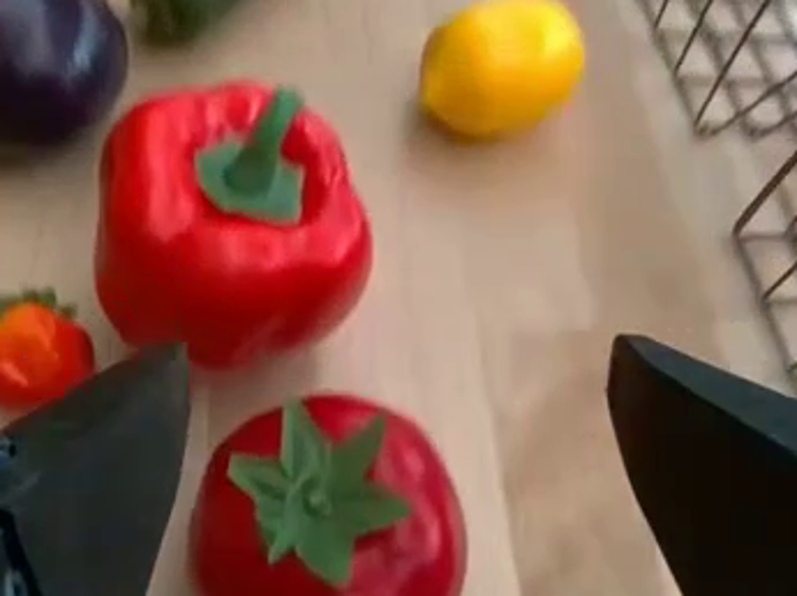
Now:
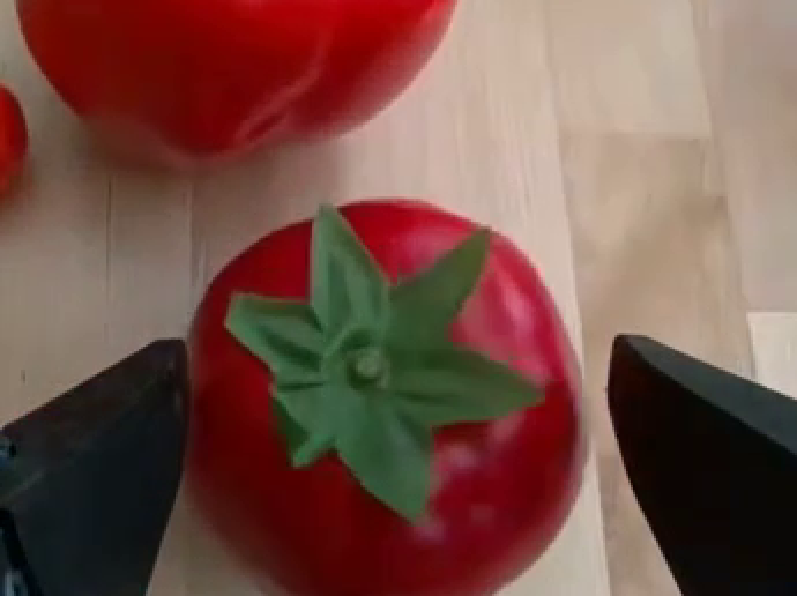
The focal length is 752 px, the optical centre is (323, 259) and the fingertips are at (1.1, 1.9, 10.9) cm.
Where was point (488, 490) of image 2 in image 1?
[394, 583]
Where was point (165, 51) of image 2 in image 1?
[186, 314]
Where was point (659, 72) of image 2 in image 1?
[554, 283]
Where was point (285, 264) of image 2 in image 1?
[265, 435]
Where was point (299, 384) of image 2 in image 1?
[272, 511]
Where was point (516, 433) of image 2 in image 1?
[413, 545]
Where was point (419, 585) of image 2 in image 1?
out of view
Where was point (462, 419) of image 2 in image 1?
[373, 530]
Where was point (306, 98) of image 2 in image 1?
[276, 332]
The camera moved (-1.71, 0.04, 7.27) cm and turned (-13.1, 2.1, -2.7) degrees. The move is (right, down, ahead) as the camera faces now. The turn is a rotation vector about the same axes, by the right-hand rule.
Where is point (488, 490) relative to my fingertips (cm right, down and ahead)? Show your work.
Match in image 1: (394, 583)
Lens distortion: small
Corrected for the turn = (394, 583) rotated by (13.1, -2.1, 2.7) degrees = (352, 396)
Parallax in x = 352 - 488 = -136 px
Pixels from centre = 352 - 323 = 29 px
Depth = (focal length * move right - pixels from centre * move ahead) / parallax = (752 * (-1.71) - 29 * 7.27) / (-136) = (-1285.92 - 210.83) / (-136) = -1496.75 / (-136) = 11.0 cm
Right of the camera = (x - centre x) * depth / focal length = (488 - 323) * 11.0 / 752 = 2.4 cm
Down from the camera = (y - centre y) * depth / focal length = (490 - 259) * 11.0 / 752 = 3.4 cm
From the fingertips = (right, down, depth) - fingertips = (2.4, 3.4, 11.0) - (1.1, 1.9, 10.9) = (1.3, 1.5, 0.1) cm
If I closed now, would that point be between the fingertips? maybe
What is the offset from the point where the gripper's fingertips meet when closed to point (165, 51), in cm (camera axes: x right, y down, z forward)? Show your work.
Match in image 1: (186, 314)
Lens distortion: small
Corrected for the turn = (186, 314) rotated by (13.1, -2.1, 2.7) degrees = (157, 133)
Parallax in y = 133 - 51 = 82 px
Pixels from centre = 133 - 259 = -126 px
Depth = (focal length * move down - pixels from centre * move ahead) / parallax = (752 * 0.04 - (-126) * 7.27) / 82 = (30.08 - (-916.02)) / 82 = 946.1 / 82 = 11.5 cm
Right of the camera = (x - centre x) * depth / focal length = (165 - 323) * 11.5 / 752 = -2.4 cm
Down from the camera = (y - centre y) * depth / focal length = (51 - 259) * 11.5 / 752 = -3.2 cm
From the fingertips = (right, down, depth) - fingertips = (-2.4, -3.2, 11.5) - (1.1, 1.9, 10.9) = (-3.5, -5.1, 0.6) cm
If I closed now, would that point be between the fingertips? no
